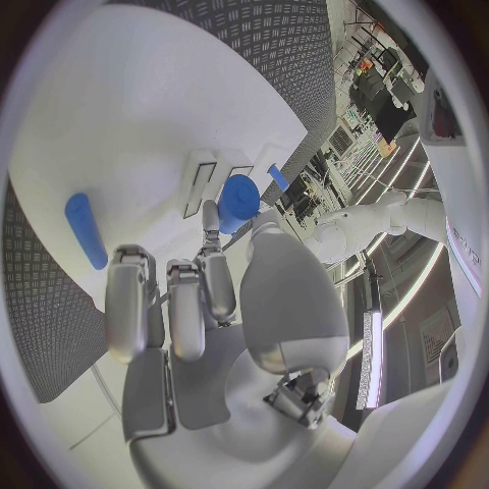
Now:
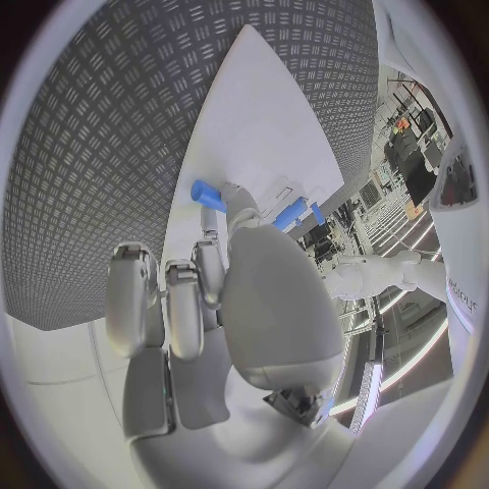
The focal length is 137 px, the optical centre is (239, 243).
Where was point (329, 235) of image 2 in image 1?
[306, 191]
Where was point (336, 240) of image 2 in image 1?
[314, 194]
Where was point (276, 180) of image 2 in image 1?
[186, 161]
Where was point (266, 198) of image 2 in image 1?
[183, 190]
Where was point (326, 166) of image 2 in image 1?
[271, 113]
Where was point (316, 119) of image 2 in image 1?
[208, 36]
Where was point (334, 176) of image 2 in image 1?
[291, 126]
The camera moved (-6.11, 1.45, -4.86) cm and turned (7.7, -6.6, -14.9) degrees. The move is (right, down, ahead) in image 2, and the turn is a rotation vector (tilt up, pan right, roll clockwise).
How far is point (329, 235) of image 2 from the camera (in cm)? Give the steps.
Same point in image 1: (306, 191)
Lens distortion: too large to triangulate
Depth by eye ~ 165.1 cm
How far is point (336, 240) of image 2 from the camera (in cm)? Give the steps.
Same point in image 1: (314, 194)
Lens distortion: too large to triangulate
Depth by eye ~ 164.6 cm
